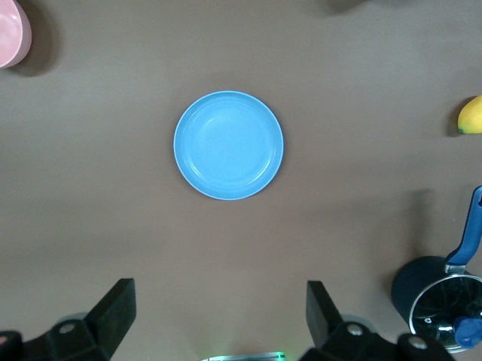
(1) Distance between end-effector fingertips and the blue plate at (228, 135)?
Solution: Approximately 40.7cm.
